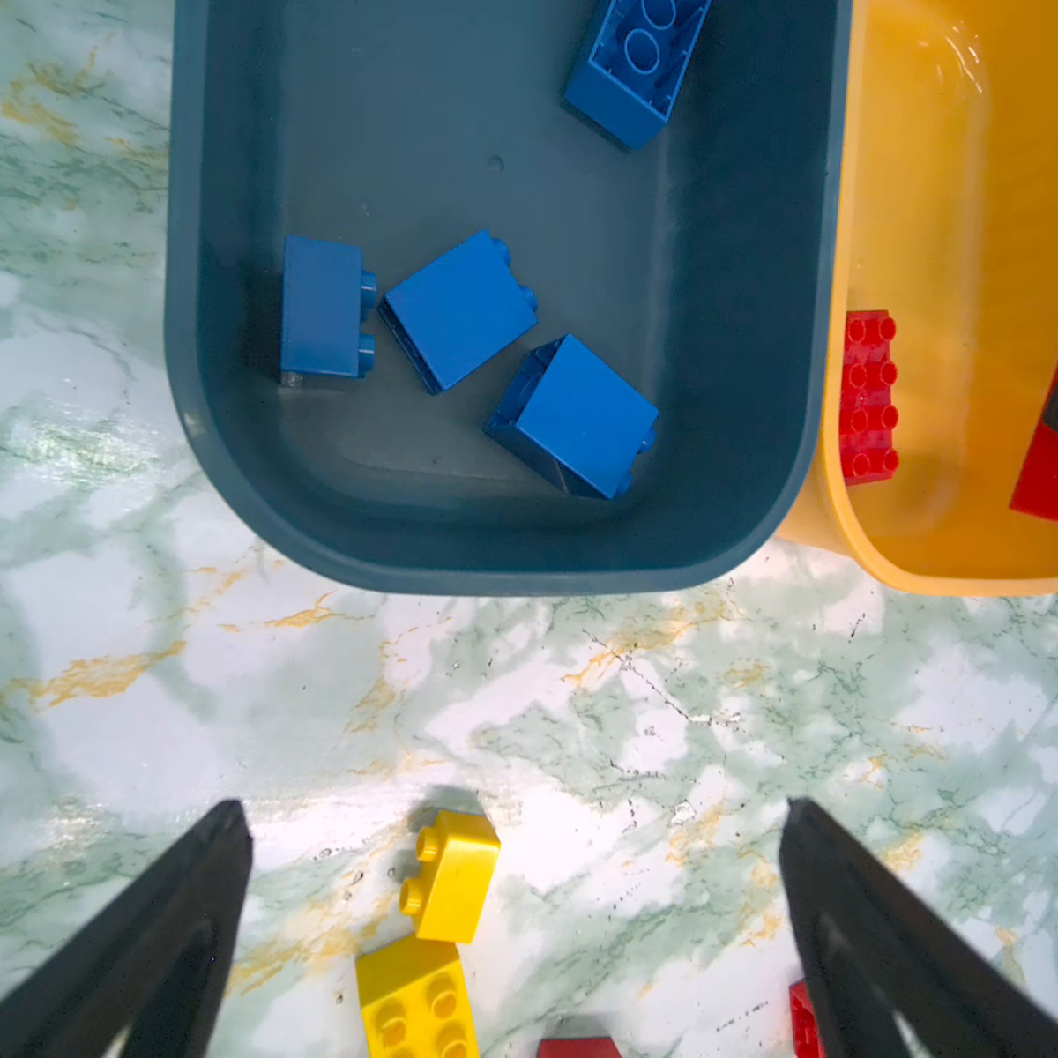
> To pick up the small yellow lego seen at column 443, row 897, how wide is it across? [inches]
About 0.9 inches.
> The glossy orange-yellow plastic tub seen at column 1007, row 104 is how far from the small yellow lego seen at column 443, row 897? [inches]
approx 15.3 inches
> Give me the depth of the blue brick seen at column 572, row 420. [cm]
18.1 centimeters or so.
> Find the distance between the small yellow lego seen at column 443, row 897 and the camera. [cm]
Approximately 19.0 centimeters.
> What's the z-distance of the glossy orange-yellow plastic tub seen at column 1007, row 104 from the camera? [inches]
Estimated at 10.7 inches.
